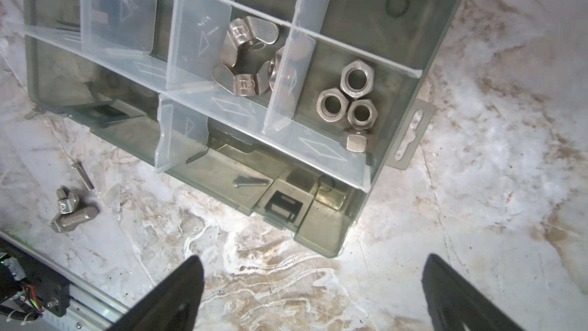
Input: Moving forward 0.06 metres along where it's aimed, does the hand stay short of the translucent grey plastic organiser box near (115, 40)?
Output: Yes.
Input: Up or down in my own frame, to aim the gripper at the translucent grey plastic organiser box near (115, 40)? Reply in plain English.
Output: It's up.
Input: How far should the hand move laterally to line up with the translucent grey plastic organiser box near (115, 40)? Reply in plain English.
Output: Estimate: 0.154 metres to the left.
